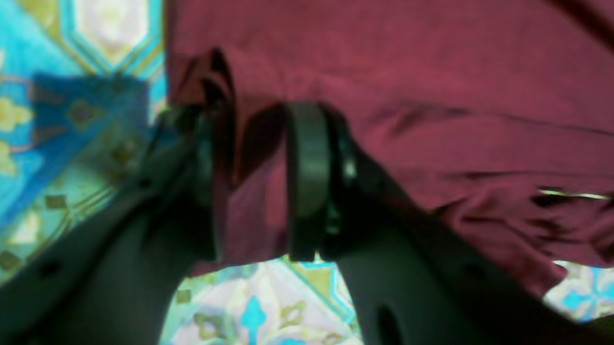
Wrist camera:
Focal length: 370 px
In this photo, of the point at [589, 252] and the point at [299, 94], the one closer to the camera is the point at [299, 94].
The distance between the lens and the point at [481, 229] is 0.223 metres.
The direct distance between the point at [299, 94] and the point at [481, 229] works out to 0.134 metres.
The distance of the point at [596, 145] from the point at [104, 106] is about 0.272 metres.
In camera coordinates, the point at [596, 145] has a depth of 0.238 metres.
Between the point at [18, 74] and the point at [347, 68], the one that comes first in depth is the point at [18, 74].
